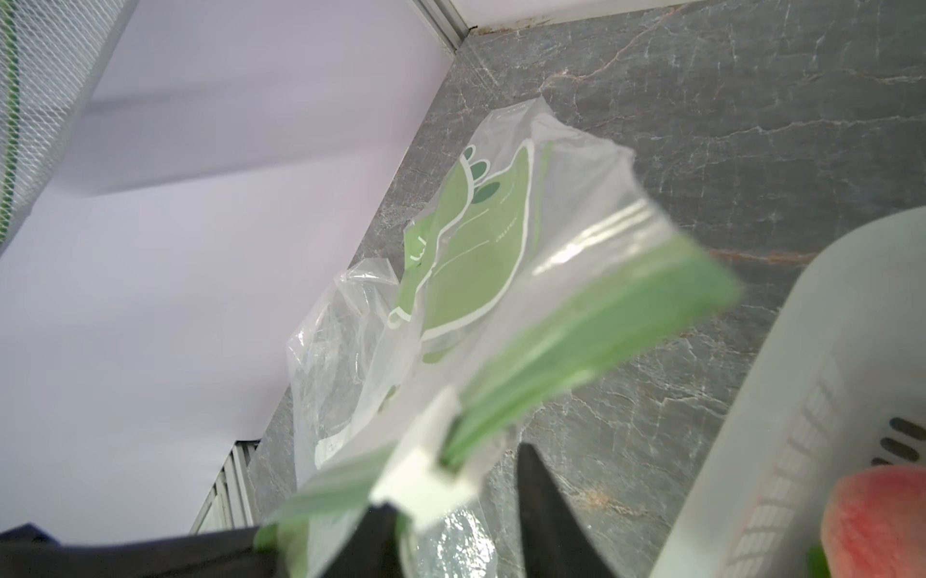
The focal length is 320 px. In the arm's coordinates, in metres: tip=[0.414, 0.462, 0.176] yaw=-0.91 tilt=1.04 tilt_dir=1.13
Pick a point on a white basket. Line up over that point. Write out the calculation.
White basket: pixel (827, 412)
Where the gripper would land: (617, 450)
Gap right in the picture: about 0.093 m
Gap up in the picture: about 0.017 m
Picture right, in the arm's axes = (cos(yaw), sin(yaw)) = (cos(-0.91), sin(-0.91)) = (0.614, -0.790)
Picture up, in the arm's axes = (-sin(yaw), cos(yaw)) = (0.790, 0.614)
Move = gap right * picture right + gap up * picture up = 0.093 * (0.614, -0.790) + 0.017 * (0.790, 0.614) = (0.071, -0.063) m
Goal = tip + move = (0.414, 0.462) + (0.071, -0.063) = (0.485, 0.399) m
Length of the move = sqrt(0.071^2 + (-0.063)^2) = 0.095 m
Lined up already (within 0.02 m)? 0.095 >= 0.02, so no
